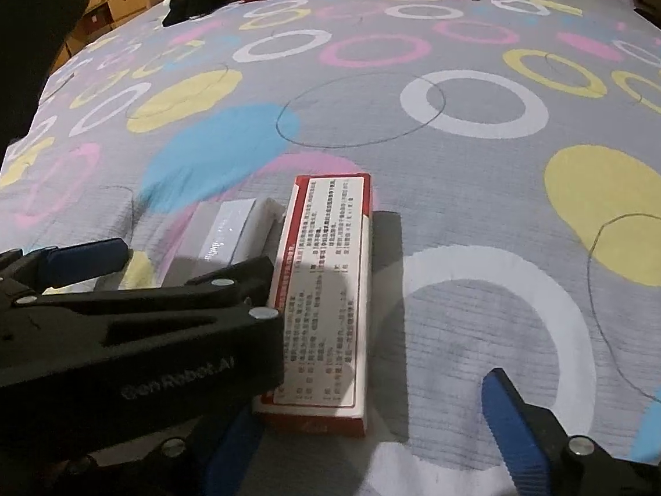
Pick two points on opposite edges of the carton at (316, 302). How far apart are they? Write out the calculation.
Actual size ≈ 3.2 cm
Opposite edges: (269, 301), (368, 304)
Size in pixels = √((368 - 269)² + (304 - 301)²) = 99 px
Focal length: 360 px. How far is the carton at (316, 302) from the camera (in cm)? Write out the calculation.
Depth = focal length · actual size / size in pixels = 360 · 3.2 / 99 = 11.6 cm
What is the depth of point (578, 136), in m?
0.198
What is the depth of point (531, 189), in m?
0.169
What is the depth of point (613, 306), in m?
0.130
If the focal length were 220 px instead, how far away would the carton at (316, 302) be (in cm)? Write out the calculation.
Depth = focal length · actual size / size in pixels = 220 · 3.2 / 99 = 7.1 cm
